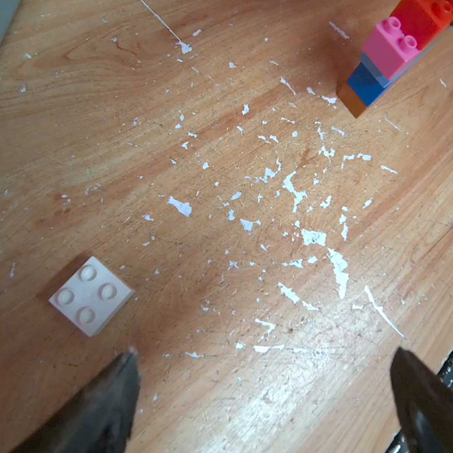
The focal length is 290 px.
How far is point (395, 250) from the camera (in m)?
0.261
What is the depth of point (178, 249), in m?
0.212
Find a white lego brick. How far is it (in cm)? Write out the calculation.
Pixel: (93, 294)
Opposite edges: (70, 278), (112, 315)
Size in pixels = sqrt((112 - 70)^2 + (315 - 278)^2) = 56 px
Real size: about 3.3 cm
Distance from the camera = focal length * real size / size in pixels = 290 * 3.3 / 56 = 17.1 cm
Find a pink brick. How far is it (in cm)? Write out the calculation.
Pixel: (388, 47)
Opposite edges: (374, 28), (406, 65)
Size in pixels = sqrt((406 - 374)^2 + (65 - 28)^2) = 49 px
Real size: about 3.2 cm
Distance from the camera = focal length * real size / size in pixels = 290 * 3.2 / 49 = 18.9 cm
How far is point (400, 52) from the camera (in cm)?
19.3
